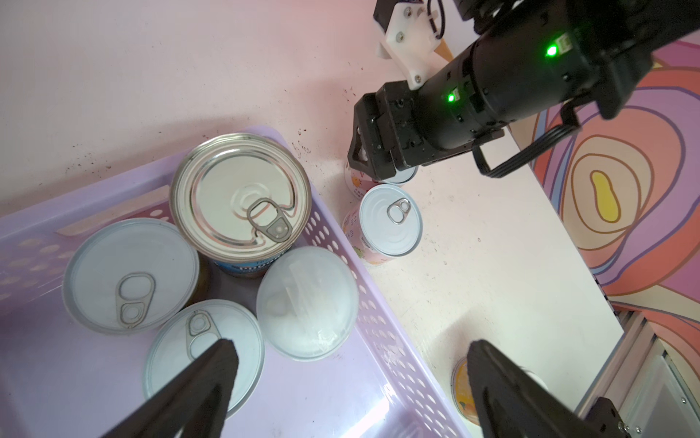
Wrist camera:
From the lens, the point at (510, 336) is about 33.5 cm away.
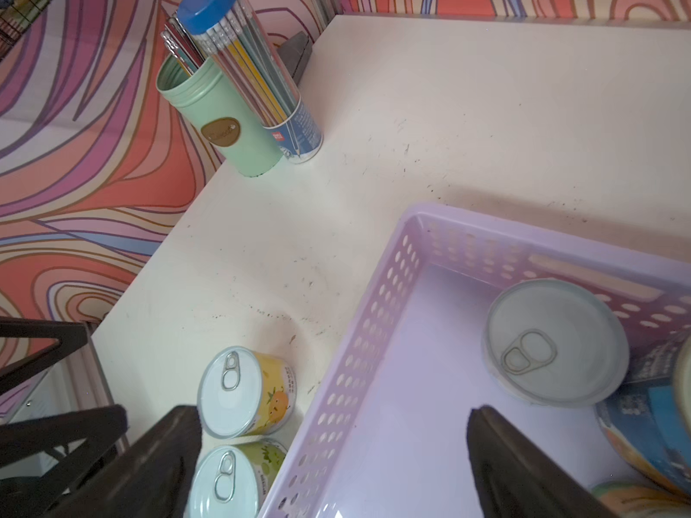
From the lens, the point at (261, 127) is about 41.7 cm away.
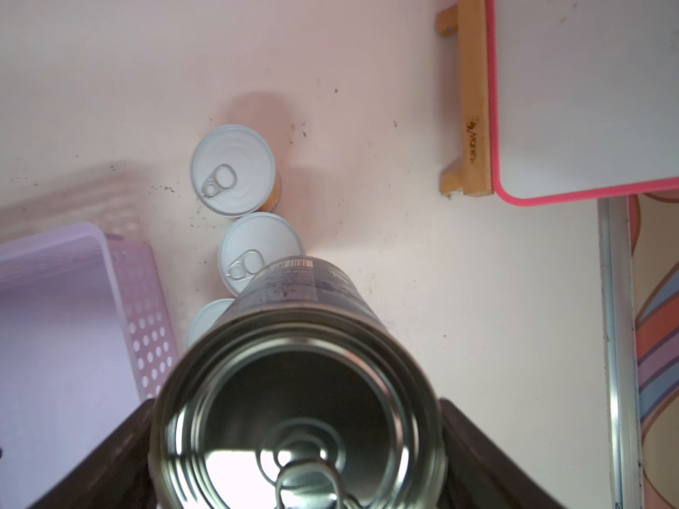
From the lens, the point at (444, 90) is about 31.9 cm away.
